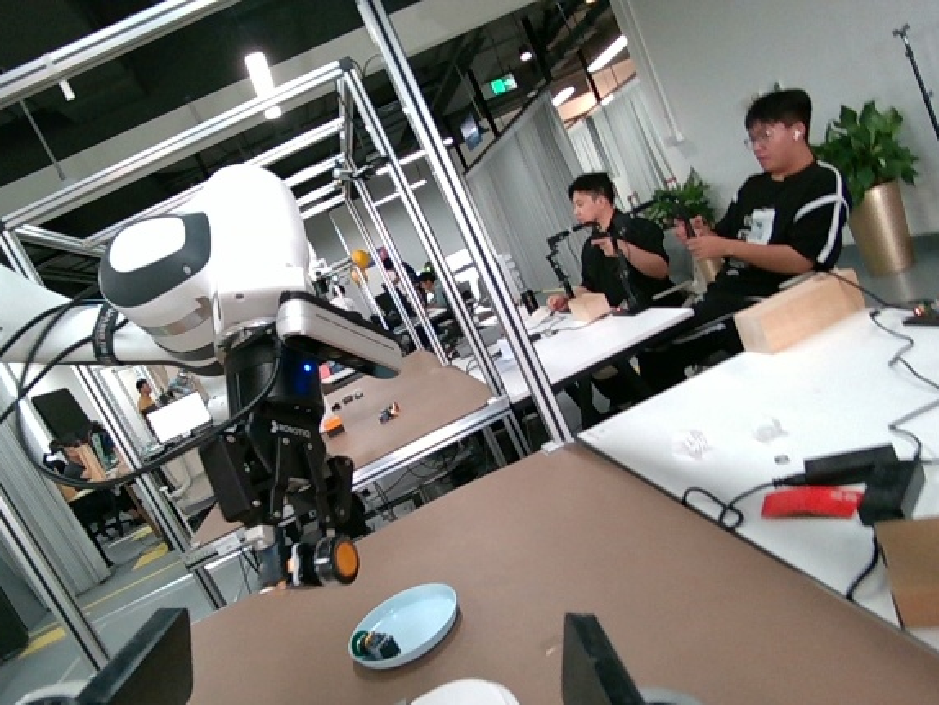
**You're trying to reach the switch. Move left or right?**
Left.

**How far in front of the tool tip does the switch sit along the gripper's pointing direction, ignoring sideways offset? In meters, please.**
0.324 m.

